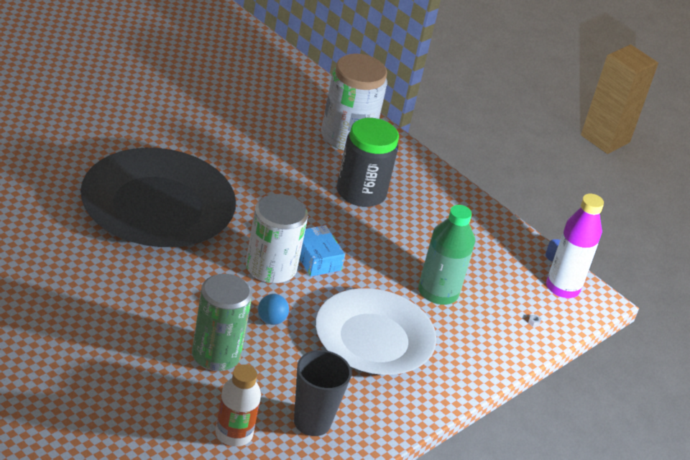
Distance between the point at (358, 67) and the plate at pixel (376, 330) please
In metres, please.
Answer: 0.46
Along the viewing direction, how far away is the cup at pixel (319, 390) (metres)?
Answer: 2.01
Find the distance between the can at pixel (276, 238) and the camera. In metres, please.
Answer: 2.23
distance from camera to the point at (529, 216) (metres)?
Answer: 3.99
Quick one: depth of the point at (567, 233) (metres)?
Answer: 2.31
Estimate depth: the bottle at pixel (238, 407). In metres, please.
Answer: 2.00
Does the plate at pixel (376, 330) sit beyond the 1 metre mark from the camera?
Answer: Yes
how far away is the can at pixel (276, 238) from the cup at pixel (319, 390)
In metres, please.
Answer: 0.29
